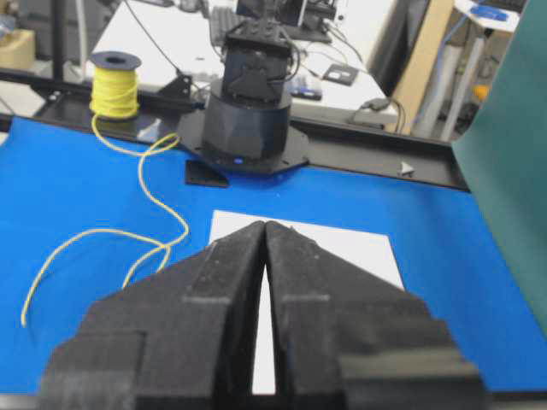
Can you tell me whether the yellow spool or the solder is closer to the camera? solder
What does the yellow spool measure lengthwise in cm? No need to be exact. 10
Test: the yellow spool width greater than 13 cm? No
